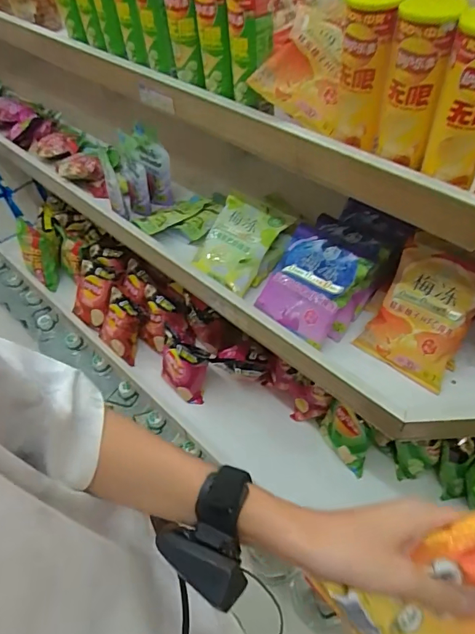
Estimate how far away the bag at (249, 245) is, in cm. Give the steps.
Opposite edges: (264, 203), (214, 279)
Actual size ~ 19.1 cm
Size in the image = sqrt((264 - 214)**2 + (279 - 203)**2) = 91 px
Focal length ~ 440 px
Depth = focal length * actual size / size in the image = 440 * 19.1 / 91 = 92.4 cm
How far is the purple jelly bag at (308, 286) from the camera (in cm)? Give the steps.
Opposite edges: (348, 229), (284, 327)
Actual size ~ 21.9 cm
Size in the image = sqrt((348 - 284)**2 + (327 - 229)**2) = 117 px
Depth = focal length * actual size / size in the image = 440 * 21.9 / 117 = 82.4 cm
